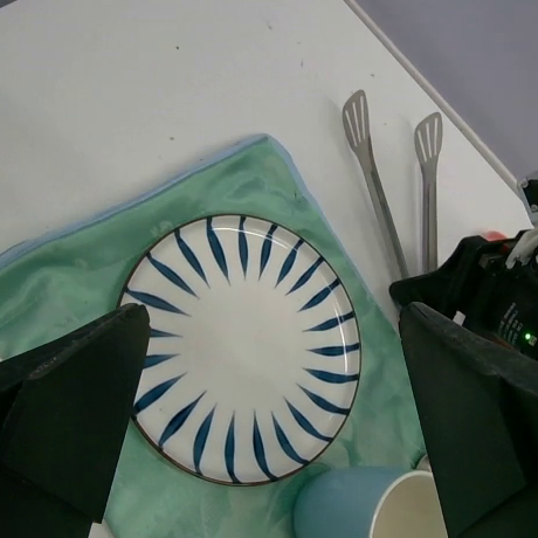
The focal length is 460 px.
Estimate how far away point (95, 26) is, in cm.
37.2
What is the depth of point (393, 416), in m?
0.40
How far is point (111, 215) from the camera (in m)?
0.31
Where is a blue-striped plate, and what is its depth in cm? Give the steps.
Pixel: (241, 344)
Edges: (227, 215), (260, 482)
Span in pixels = √((260 − 227)² + (482 − 215)²) = 269 px
Physical span ≈ 20.0 cm
Depth = focal length × physical span ÷ span in pixels = 460 × 20.0 ÷ 269 = 34.2 cm
